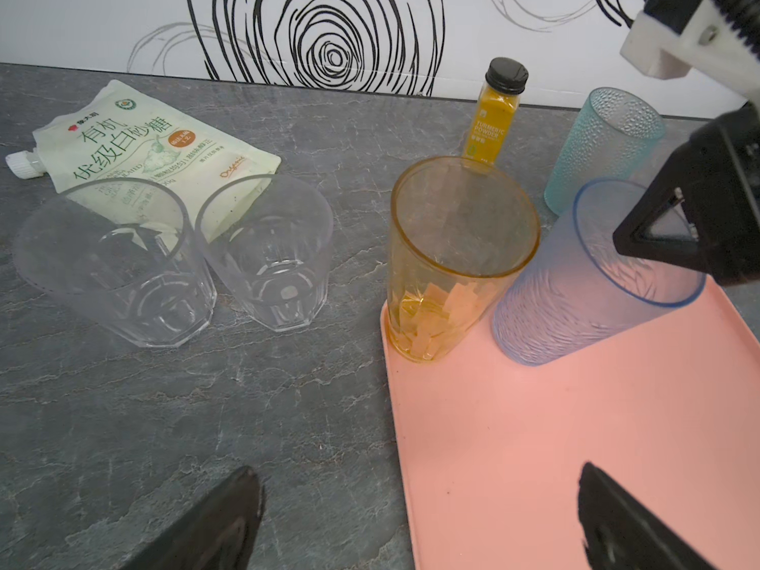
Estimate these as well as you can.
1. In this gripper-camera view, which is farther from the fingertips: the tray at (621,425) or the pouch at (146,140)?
pouch
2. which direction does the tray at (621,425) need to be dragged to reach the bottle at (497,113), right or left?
left
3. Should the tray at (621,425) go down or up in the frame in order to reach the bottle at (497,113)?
up
